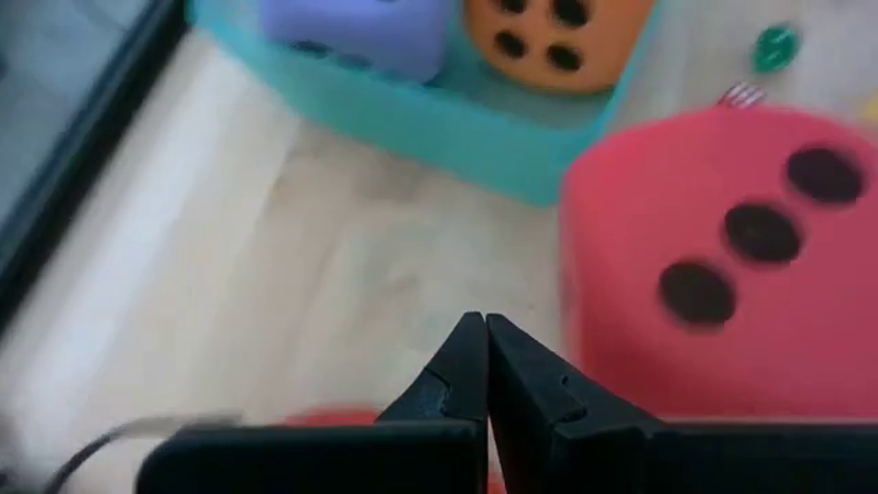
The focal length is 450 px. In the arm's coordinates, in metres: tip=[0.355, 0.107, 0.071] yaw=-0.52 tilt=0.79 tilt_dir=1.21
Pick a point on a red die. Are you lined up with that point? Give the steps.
Red die: pixel (720, 201)
Going straight down, the gripper lands at: (498, 375)
Gap right in the picture ~ 0.059 m
Gap up in the picture ~ 0.027 m
Picture right, in the arm's axes = (cos(yaw), sin(yaw)) = (cos(-0.52), sin(-0.52)) = (0.868, -0.497)
Picture up, in the arm's axes = (-sin(yaw), cos(yaw)) = (0.497, 0.868)
Move = gap right * picture right + gap up * picture up = 0.059 * (0.868, -0.497) + 0.027 * (0.497, 0.868) = (0.065, -0.006) m
New position = tip + move = (0.355, 0.107) + (0.065, -0.006) = (0.420, 0.101) m
Length of the move = sqrt(0.065**2 + (-0.006)**2) = 0.065 m
Lined up (within 0.02 m)? 0.065 >= 0.02, so no
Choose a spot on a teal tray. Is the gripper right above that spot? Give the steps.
Teal tray: pixel (501, 132)
Going straight down, the gripper lands at: (498, 375)
Gap right in the picture ~ 0.007 m
Gap up in the picture ~ 0.076 m
Picture right, in the arm's axes = (cos(yaw), sin(yaw)) = (cos(-0.52), sin(-0.52)) = (0.868, -0.497)
Picture up, in the arm's axes = (-sin(yaw), cos(yaw)) = (0.497, 0.868)
Move = gap right * picture right + gap up * picture up = 0.007 * (0.868, -0.497) + 0.076 * (0.497, 0.868) = (0.044, 0.062) m
New position = tip + move = (0.355, 0.107) + (0.044, 0.062) = (0.399, 0.169) m
Length of the move = sqrt(0.044**2 + 0.062**2) = 0.076 m
Lined up (within 0.02 m)? 0.076 >= 0.02, so no
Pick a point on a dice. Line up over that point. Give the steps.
Dice: pixel (386, 34)
Going straight down, the gripper lands at: (498, 375)
Gap right in the picture ~ -0.039 m
Gap up in the picture ~ 0.136 m
Picture right, in the arm's axes = (cos(yaw), sin(yaw)) = (cos(-0.52), sin(-0.52)) = (0.868, -0.497)
Picture up, in the arm's axes = (-sin(yaw), cos(yaw)) = (0.497, 0.868)
Move = gap right * picture right + gap up * picture up = -0.039 * (0.868, -0.497) + 0.136 * (0.497, 0.868) = (0.034, 0.137) m
New position = tip + move = (0.355, 0.107) + (0.034, 0.137) = (0.389, 0.244) m
Length of the move = sqrt(0.034**2 + 0.137**2) = 0.141 m
Lined up before the move (within 0.02 m)? 0.141 >= 0.02, so no
